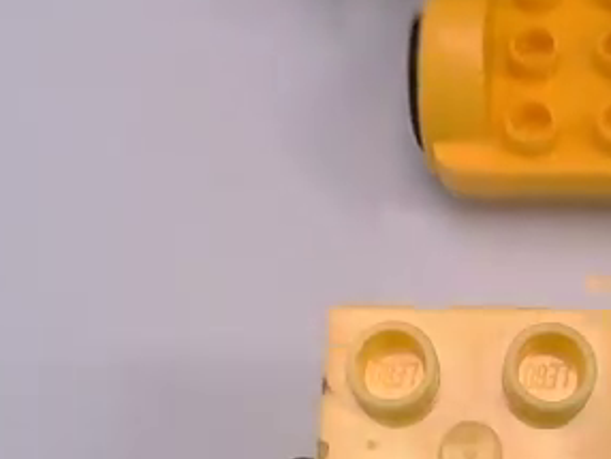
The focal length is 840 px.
ok so point (120, 242) and point (507, 274), which one is further away from the camera in this shot
Answer: Point (120, 242)
Distance of the pale yellow block near (471, 404) from the lens (centimetres)? Roughly is fine.
Answer: 9 cm
Assess if point (453, 152) is at a larger distance from the camera than point (56, 391).
Answer: No
Tell me how far it is between the pale yellow block near (471, 404) and point (453, 152). I need it in centimetres. Roughly is fine.
Answer: 7 cm
Tell me the distance from the camera to point (312, 349). I need it in centimetres. Roughly is fine.
Answer: 16 cm
Compute the depth of point (436, 118) in camera coordinates. I need it in centimetres. Roughly is fine.
Answer: 14 cm
How far back from the lens is point (82, 440) (centimetres)? Roughly is fine.
Answer: 16 cm
